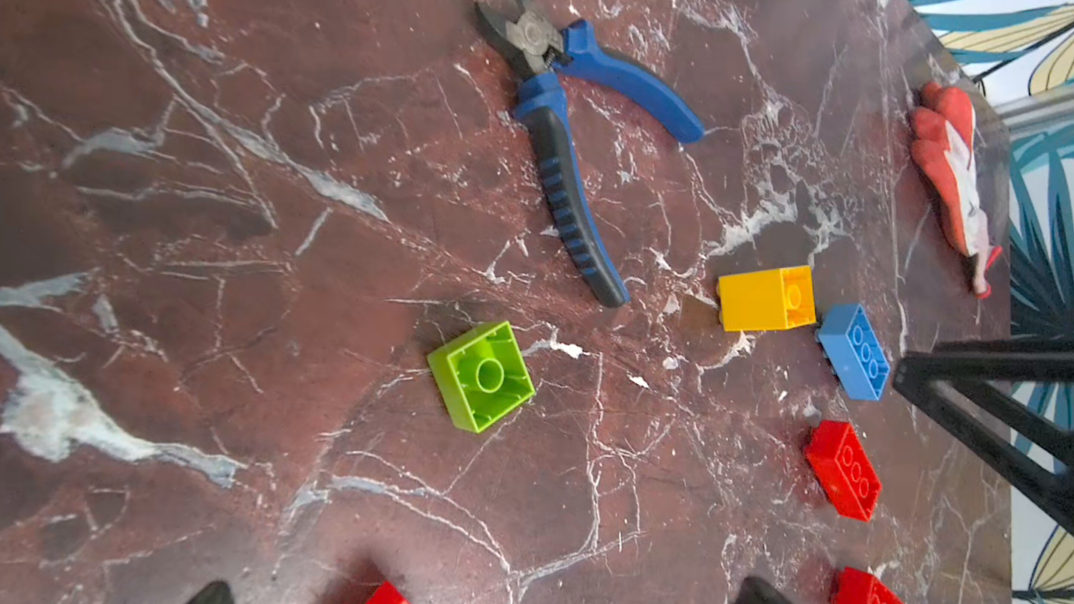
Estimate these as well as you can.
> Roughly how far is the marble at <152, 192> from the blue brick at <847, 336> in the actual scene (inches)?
The distance is about 16.4 inches.
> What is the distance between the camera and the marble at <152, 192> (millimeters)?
That's 166 millimeters.
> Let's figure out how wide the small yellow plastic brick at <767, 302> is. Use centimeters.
3.3 centimeters or so.
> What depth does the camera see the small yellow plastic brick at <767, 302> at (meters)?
The depth is 0.293 meters.
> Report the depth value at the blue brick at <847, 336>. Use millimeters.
Somewhere near 357 millimeters.
